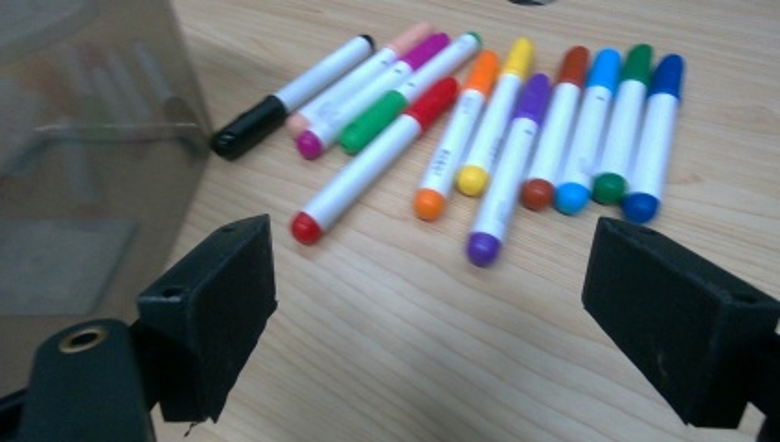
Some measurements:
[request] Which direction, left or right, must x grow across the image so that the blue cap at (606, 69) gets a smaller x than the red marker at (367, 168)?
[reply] Left.
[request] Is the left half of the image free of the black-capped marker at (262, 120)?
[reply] No.
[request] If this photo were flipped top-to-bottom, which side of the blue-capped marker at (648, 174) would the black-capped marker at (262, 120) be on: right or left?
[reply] Left.
